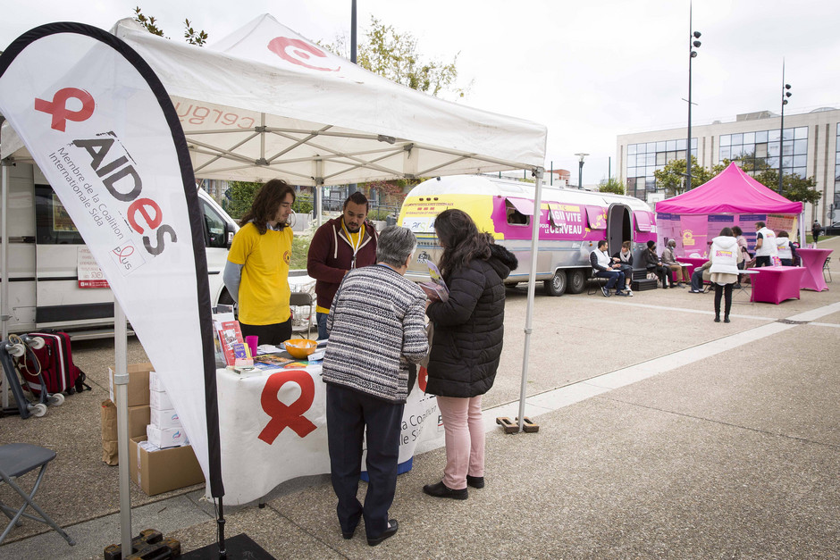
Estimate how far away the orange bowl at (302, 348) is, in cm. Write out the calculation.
Endpoints: (283, 344), (317, 344)
Actual size ≈ 22.3 cm
Size in pixels = 317 - 283 = 34 px
Focal length ≈ 540 px
Distance from the camera = focal length × actual size / size in pixels = 540 × 22.3 / 34 = 354.2 cm
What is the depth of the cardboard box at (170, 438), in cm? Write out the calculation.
Endpoints: (146, 435), (187, 439)
Actual size ≈ 24.8 cm
Size in pixels = √((187 - 146)² + (439 - 435)²) = 41 px
Distance from the camera = focal length × actual size / size in pixels = 540 × 24.8 / 41 = 326.6 cm
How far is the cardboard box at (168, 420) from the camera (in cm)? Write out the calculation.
Endpoints: (150, 421), (180, 421)
Actual size ≈ 18.1 cm
Size in pixels = 180 - 150 = 30 px
Distance from the camera = focal length × actual size / size in pixels = 540 × 18.1 / 30 = 325.8 cm
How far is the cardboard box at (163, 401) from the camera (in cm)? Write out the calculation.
Endpoints: (149, 404), (172, 404)
Actual size ≈ 13.4 cm
Size in pixels = 172 - 149 = 23 px
Distance from the camera = focal length × actual size / size in pixels = 540 × 13.4 / 23 = 314.6 cm
